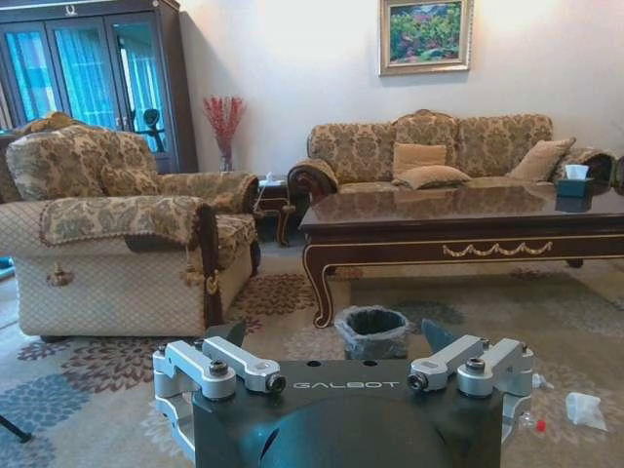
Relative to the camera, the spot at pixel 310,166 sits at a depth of 286.7cm.
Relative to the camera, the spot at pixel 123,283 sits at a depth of 165.3cm.
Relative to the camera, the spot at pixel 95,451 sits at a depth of 115.3cm.
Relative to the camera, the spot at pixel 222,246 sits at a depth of 181.8cm.
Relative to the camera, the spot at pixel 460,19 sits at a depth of 331.3cm.
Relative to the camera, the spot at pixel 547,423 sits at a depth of 116.3cm.
